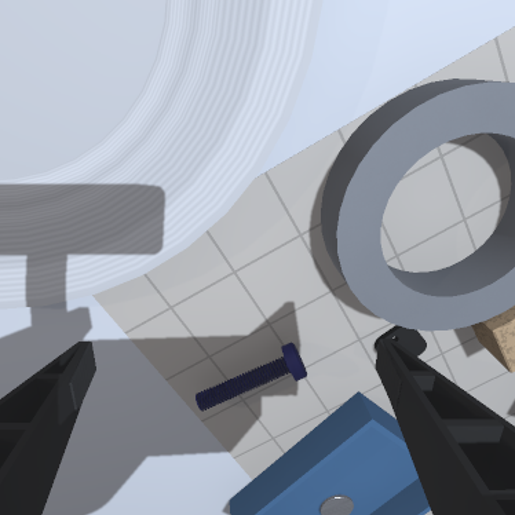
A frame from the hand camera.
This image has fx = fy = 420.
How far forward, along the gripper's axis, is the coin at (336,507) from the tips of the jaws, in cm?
Approximately 6.7 centimeters

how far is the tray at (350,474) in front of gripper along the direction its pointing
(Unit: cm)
Approximately 7.0 centimeters

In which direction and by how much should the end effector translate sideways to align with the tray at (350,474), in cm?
7.4 centimeters to the right

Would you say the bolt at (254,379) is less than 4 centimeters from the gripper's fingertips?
Nope

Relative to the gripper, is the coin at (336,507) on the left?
Nope

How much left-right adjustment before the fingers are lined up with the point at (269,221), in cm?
1.6 centimeters to the right

